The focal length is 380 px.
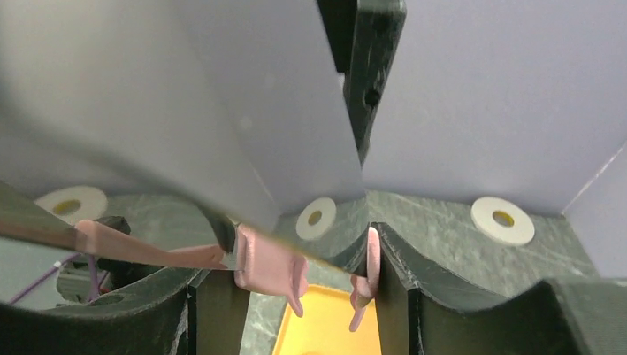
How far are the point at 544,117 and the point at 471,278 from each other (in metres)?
0.309

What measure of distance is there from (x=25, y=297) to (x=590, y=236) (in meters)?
0.925

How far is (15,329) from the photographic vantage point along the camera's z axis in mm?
42

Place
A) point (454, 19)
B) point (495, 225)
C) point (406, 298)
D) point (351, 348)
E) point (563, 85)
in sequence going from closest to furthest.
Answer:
point (406, 298) → point (351, 348) → point (454, 19) → point (563, 85) → point (495, 225)

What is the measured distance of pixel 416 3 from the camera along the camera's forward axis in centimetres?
55.0

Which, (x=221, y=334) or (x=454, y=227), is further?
(x=454, y=227)

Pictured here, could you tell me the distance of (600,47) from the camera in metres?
0.572

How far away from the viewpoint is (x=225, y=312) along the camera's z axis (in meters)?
0.107

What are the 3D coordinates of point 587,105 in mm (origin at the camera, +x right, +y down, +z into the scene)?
(470, -123, 636)

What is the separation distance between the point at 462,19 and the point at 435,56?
0.208ft

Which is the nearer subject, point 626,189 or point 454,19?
point 454,19

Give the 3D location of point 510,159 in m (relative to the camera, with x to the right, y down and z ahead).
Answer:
(0.376, -0.034, 0.715)

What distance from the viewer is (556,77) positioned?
0.607 m

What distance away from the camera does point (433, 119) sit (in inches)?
26.34

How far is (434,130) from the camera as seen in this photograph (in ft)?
2.241

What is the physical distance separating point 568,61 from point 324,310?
1.765 feet

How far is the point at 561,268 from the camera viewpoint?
65.8cm

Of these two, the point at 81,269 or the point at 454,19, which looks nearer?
the point at 81,269

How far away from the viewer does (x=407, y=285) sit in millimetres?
81

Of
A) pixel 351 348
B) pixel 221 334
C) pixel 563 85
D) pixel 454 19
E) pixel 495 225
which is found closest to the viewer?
pixel 221 334

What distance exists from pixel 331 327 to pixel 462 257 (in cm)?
27.7

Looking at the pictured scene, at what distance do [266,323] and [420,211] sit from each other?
363 millimetres

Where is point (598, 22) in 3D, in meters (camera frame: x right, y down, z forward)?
(0.423, -0.230, 0.550)
